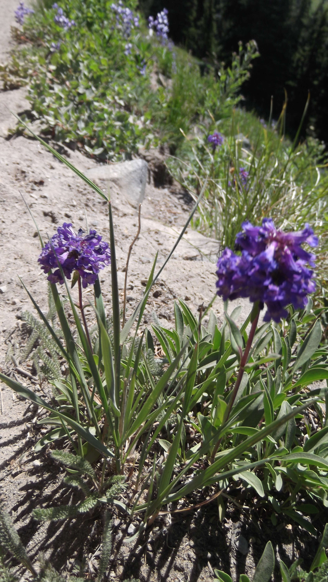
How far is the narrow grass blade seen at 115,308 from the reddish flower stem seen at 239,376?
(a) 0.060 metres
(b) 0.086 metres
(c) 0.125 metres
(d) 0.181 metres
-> (a)
